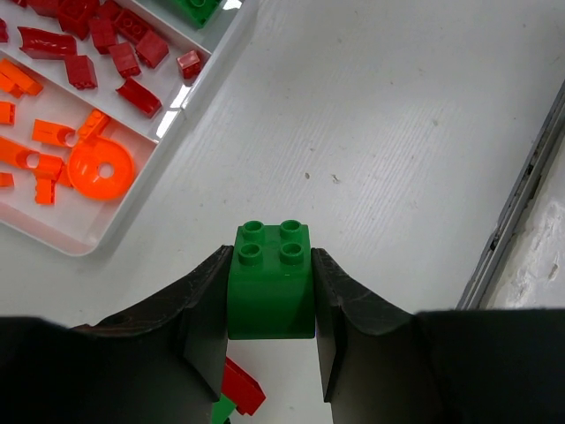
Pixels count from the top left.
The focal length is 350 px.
> How far is pixel x=383, y=38 from me, looking through this camera in meters?
Approximately 0.33 metres.
> Distance of pixel x=69, y=212 from the lens in meters?
Approximately 0.27 metres.
> How far is pixel x=552, y=243 from where the picture was taken in meters?
Approximately 0.38 metres.
> Checking: how far is pixel x=513, y=176 from my camera right now in meters?
Approximately 0.37 metres.
> Now find how far pixel x=552, y=243 is from pixel x=383, y=38. Give it in meters.
Approximately 0.29 metres.
> Depth reading at pixel x=336, y=98 in meters?
Approximately 0.32 metres.
> Give an estimate of the distance between pixel x=155, y=41 and pixel x=69, y=212. Give it in meters.
Approximately 0.15 metres.
> Compute the depth of pixel x=365, y=291 in camera coordinates. Give it in meters.
Approximately 0.09 metres.
